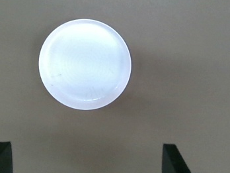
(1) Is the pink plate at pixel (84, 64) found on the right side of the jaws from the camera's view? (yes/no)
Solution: No
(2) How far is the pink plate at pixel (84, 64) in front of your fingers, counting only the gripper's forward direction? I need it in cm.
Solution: 36.8
